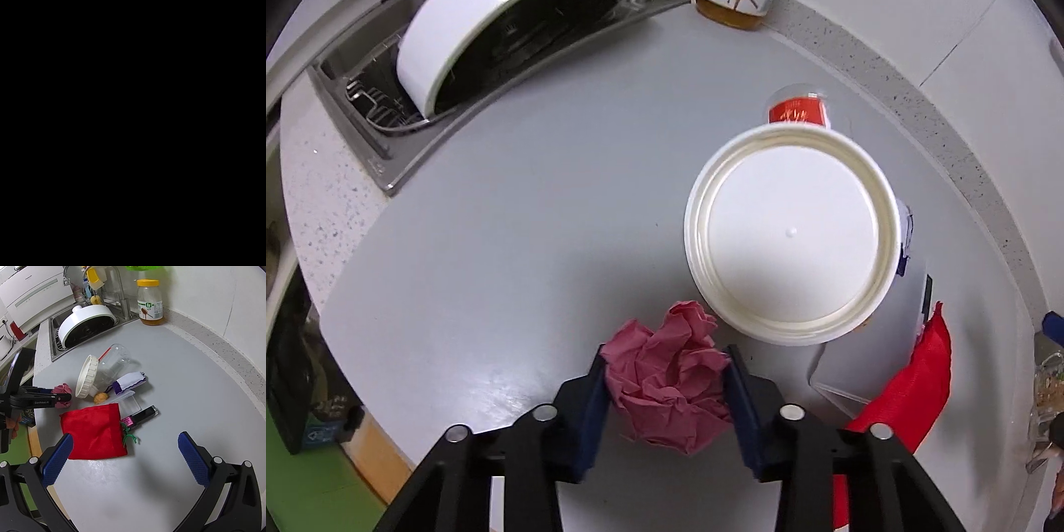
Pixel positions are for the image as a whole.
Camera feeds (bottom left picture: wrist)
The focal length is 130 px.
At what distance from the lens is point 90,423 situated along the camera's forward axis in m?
0.200

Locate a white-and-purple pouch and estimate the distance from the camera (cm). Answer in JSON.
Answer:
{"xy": [128, 383], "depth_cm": 23.6}

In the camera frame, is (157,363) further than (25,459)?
No

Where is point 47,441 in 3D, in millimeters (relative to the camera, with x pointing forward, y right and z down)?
(233, -196, 100)

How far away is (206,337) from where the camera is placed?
12.00 inches

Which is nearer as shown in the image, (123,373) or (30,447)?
(123,373)

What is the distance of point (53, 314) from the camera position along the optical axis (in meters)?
0.728

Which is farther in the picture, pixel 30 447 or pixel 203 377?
pixel 30 447

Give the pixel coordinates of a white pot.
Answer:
(86,321)

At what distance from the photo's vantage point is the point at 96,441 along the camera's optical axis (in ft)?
0.648

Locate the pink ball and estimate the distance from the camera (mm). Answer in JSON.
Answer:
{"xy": [62, 388], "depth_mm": 260}

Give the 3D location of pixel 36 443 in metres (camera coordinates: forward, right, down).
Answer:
(1.065, -1.088, 0.519)

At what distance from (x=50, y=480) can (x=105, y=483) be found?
6.38 inches

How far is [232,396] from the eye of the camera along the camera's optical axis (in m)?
0.239

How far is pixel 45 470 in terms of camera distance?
0.181 feet

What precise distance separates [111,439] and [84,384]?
0.109 metres

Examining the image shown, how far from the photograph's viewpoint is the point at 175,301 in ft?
1.035

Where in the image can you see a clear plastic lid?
(128, 404)

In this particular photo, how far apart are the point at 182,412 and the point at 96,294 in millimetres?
709

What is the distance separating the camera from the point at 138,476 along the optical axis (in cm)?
18.9

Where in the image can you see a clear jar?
(112, 366)

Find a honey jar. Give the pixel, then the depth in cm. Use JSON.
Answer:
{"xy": [149, 303], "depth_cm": 31.6}

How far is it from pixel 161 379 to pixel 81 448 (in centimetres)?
22.0
